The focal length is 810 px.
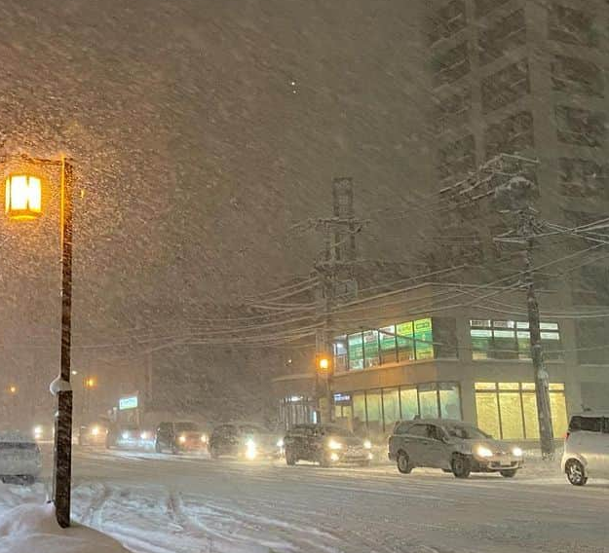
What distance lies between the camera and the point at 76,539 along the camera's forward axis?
8214 mm

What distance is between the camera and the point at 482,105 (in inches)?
2580

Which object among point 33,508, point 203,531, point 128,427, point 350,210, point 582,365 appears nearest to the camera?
point 33,508

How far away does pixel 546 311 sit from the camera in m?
44.8

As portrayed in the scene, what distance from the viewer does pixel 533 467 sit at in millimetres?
25485

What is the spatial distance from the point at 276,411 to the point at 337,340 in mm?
14152

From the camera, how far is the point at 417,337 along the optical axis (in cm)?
4115

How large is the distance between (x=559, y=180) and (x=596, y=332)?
1513 centimetres

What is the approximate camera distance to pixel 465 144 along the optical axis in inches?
2662

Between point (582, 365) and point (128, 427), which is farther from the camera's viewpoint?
point (128, 427)

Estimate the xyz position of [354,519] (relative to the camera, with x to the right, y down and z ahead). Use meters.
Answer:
(0.81, 3.97, 13.25)

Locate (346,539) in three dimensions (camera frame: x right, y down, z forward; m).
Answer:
(0.57, 3.57, 11.01)

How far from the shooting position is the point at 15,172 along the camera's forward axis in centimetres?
1142

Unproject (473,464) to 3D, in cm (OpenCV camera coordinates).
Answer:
(466, 522, 2261)

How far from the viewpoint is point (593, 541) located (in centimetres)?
1043

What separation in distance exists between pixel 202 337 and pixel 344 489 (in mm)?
47736

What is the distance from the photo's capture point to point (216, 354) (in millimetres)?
67059

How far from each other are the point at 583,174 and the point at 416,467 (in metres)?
41.3

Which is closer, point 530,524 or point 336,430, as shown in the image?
point 530,524

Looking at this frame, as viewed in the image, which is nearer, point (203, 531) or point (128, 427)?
point (203, 531)

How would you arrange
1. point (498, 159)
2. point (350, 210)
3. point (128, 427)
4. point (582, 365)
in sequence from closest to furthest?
point (498, 159), point (350, 210), point (582, 365), point (128, 427)

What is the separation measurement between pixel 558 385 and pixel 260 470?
23232mm

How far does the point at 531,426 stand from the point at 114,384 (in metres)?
47.7
